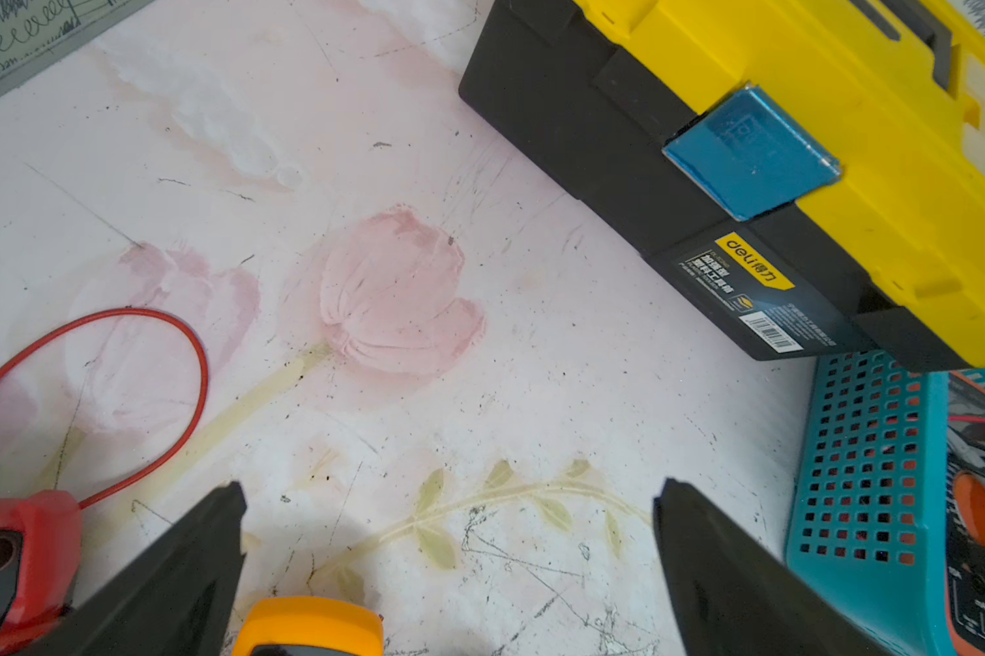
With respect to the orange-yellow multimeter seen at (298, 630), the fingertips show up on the right side of the frame.
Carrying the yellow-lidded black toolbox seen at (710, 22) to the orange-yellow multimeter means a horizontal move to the left in the frame.
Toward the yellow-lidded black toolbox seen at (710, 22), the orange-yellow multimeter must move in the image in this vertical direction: up.
